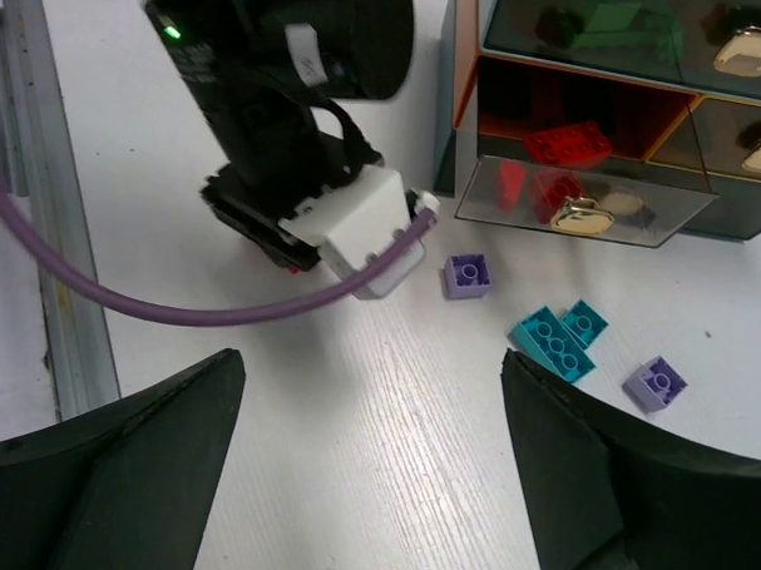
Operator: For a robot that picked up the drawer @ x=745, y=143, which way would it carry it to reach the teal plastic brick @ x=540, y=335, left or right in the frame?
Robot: left
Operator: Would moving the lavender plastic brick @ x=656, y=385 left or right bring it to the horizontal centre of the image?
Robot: left
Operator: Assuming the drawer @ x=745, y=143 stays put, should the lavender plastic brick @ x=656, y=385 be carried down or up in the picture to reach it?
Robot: up
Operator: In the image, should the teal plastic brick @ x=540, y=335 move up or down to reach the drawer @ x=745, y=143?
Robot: up
